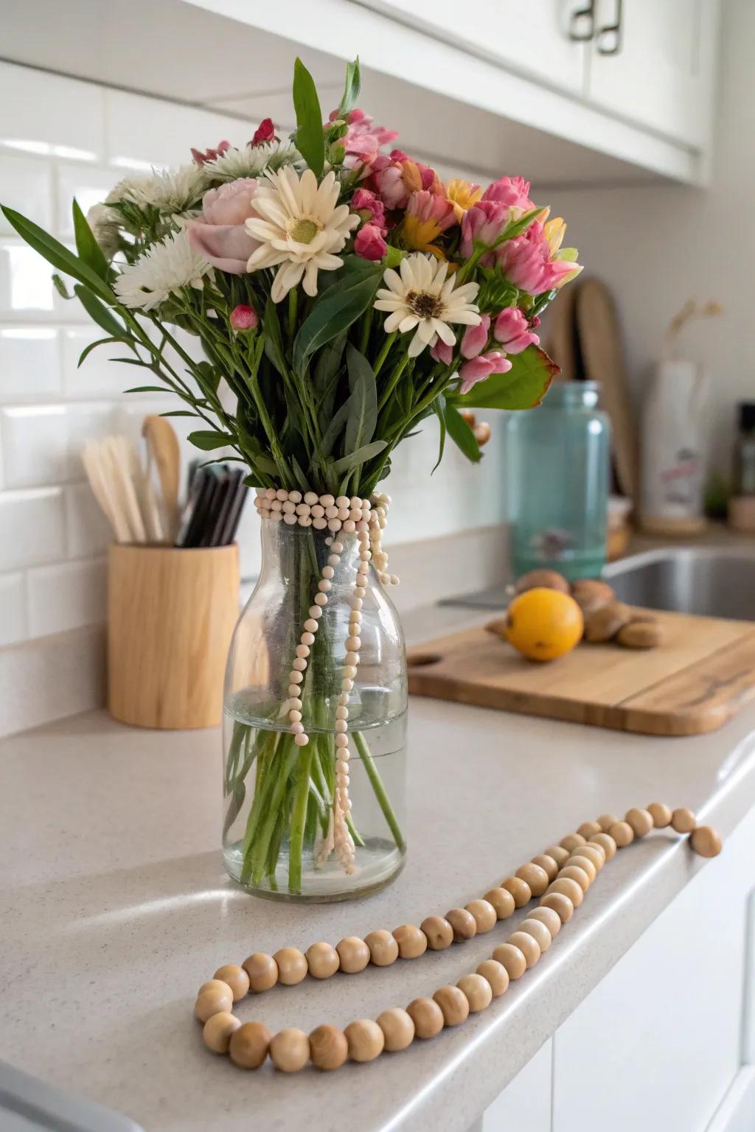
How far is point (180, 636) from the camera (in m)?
1.076
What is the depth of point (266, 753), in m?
0.735
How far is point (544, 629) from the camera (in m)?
1.279
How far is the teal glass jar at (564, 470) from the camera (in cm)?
182.5
